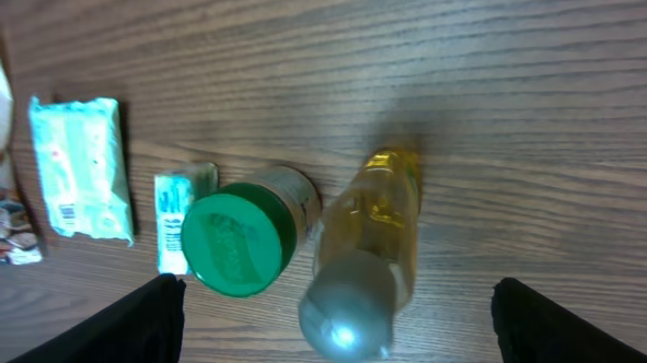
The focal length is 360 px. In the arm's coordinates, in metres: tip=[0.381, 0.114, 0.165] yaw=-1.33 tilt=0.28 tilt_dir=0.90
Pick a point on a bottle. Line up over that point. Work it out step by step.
Bottle: pixel (361, 288)
Spot straight below the gripper: (364, 239)
Error right in the picture ~ 0.002 m
Error up in the picture ~ -0.007 m
Picture right, in the arm's axes = (cos(yaw), sin(yaw)) = (cos(-1.33), sin(-1.33)) = (0.238, -0.971)
Picture up, in the arm's axes = (-sin(yaw), cos(yaw)) = (0.971, 0.238)
Move = error right * picture right + error up * picture up = 0.002 * (0.238, -0.971) + (-0.007) * (0.971, 0.238) = (-0.006, -0.004) m
New position = tip + move = (0.381, 0.114) + (-0.006, -0.004) = (0.375, 0.110) m
Length of the move = sqrt((-0.006)**2 + (-0.004)**2) = 0.007 m
Lined up to begin with (within 0.02 m)? 0.007 < 0.02, so yes
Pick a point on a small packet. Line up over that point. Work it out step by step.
Small packet: pixel (183, 184)
Spot straight below the gripper: (364, 239)
Error right in the picture ~ -0.140 m
Error up in the picture ~ -0.011 m (measured in the arm's xy plane; from this camera angle, the point appears above the landing spot)
Picture right, in the arm's axes = (cos(yaw), sin(yaw)) = (cos(-1.33), sin(-1.33)) = (0.238, -0.971)
Picture up, in the arm's axes = (-sin(yaw), cos(yaw)) = (0.971, 0.238)
Move = error right * picture right + error up * picture up = -0.140 * (0.238, -0.971) + (-0.011) * (0.971, 0.238) = (-0.044, 0.133) m
New position = tip + move = (0.381, 0.114) + (-0.044, 0.133) = (0.337, 0.247) m
Length of the move = sqrt((-0.044)**2 + 0.133**2) = 0.140 m
Lined up to begin with (within 0.02 m)? 0.140 >= 0.02, so no
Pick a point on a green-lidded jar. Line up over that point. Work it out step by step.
Green-lidded jar: pixel (249, 224)
Spot straight below the gripper: (364, 239)
Error right in the picture ~ -0.073 m
Error up in the picture ~ -0.021 m (measured in the arm's xy plane; from this camera angle, the point appears above the landing spot)
Picture right, in the arm's axes = (cos(yaw), sin(yaw)) = (cos(-1.33), sin(-1.33)) = (0.238, -0.971)
Picture up, in the arm's axes = (-sin(yaw), cos(yaw)) = (0.971, 0.238)
Move = error right * picture right + error up * picture up = -0.073 * (0.238, -0.971) + (-0.021) * (0.971, 0.238) = (-0.038, 0.066) m
New position = tip + move = (0.381, 0.114) + (-0.038, 0.066) = (0.343, 0.180) m
Length of the move = sqrt((-0.038)**2 + 0.066**2) = 0.076 m
Lined up to begin with (within 0.02 m)? 0.076 >= 0.02, so no
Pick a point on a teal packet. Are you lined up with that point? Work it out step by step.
Teal packet: pixel (77, 135)
Spot straight below the gripper: (364, 239)
Error right in the picture ~ -0.248 m
Error up in the picture ~ 0.018 m
Picture right, in the arm's axes = (cos(yaw), sin(yaw)) = (cos(-1.33), sin(-1.33)) = (0.238, -0.971)
Picture up, in the arm's axes = (-sin(yaw), cos(yaw)) = (0.971, 0.238)
Move = error right * picture right + error up * picture up = -0.248 * (0.238, -0.971) + 0.018 * (0.971, 0.238) = (-0.042, 0.245) m
New position = tip + move = (0.381, 0.114) + (-0.042, 0.245) = (0.339, 0.359) m
Length of the move = sqrt((-0.042)**2 + 0.245**2) = 0.249 m
Lined up (within 0.02 m)? 0.249 >= 0.02, so no
